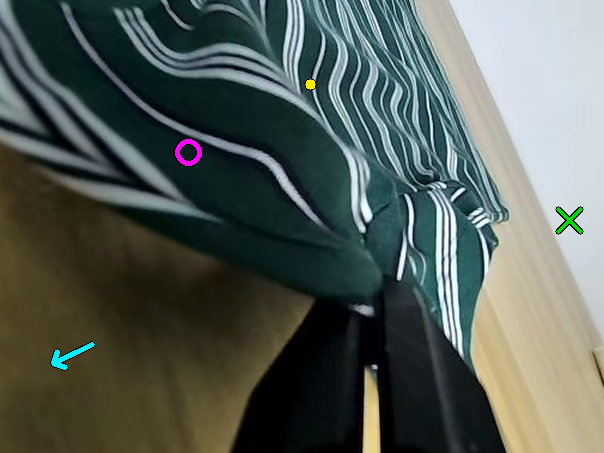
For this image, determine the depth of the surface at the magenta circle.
Estimated at 9.5cm.
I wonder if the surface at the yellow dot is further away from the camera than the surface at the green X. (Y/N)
N
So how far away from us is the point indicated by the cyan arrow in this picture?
Approximately 7.2cm.
